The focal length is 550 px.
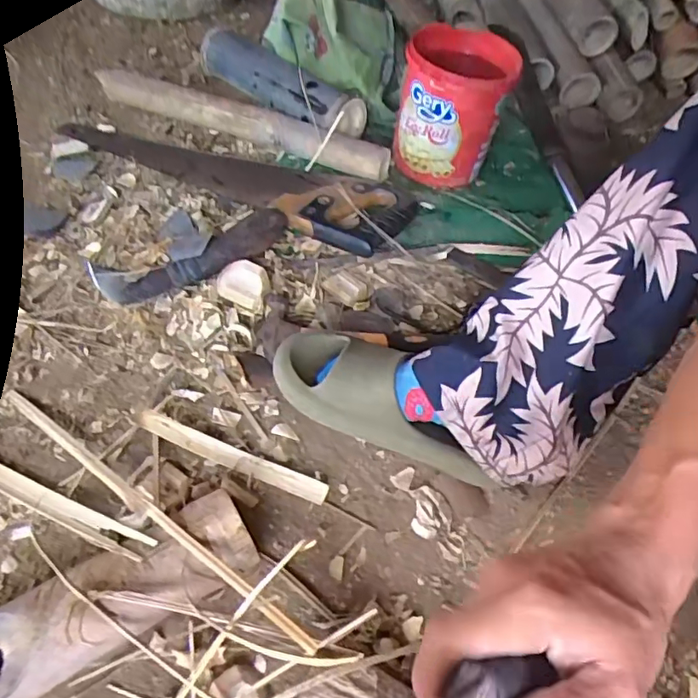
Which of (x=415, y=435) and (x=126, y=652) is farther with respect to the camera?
(x=415, y=435)

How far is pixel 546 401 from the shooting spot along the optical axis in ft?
1.438

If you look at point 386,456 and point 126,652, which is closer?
point 126,652

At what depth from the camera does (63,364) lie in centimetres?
54.7

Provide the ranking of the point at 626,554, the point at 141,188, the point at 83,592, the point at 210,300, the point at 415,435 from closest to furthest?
the point at 626,554, the point at 83,592, the point at 415,435, the point at 210,300, the point at 141,188

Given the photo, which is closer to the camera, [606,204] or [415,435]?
[606,204]

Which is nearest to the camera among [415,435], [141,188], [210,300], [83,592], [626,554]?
[626,554]

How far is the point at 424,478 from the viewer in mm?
515

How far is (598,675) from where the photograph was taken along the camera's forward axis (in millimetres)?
227

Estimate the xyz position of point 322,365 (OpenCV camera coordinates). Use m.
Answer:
(-0.025, 0.016, 0.526)

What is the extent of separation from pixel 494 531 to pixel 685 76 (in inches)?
35.31

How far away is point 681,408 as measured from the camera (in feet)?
0.966

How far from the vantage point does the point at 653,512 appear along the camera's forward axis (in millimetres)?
275

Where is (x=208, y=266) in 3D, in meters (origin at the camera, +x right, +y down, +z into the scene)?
(-0.152, -0.089, 0.604)

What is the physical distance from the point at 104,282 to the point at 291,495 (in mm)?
315

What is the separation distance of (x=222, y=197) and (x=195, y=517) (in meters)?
0.405

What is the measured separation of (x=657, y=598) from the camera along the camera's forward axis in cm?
25.2

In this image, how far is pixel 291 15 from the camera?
2.548 ft

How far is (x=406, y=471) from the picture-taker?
1.706 feet

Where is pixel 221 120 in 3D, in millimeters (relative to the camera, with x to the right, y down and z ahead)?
(-172, -308, 749)

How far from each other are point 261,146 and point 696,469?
2.144 feet

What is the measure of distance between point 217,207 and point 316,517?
15.46 inches

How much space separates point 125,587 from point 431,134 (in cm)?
59.8
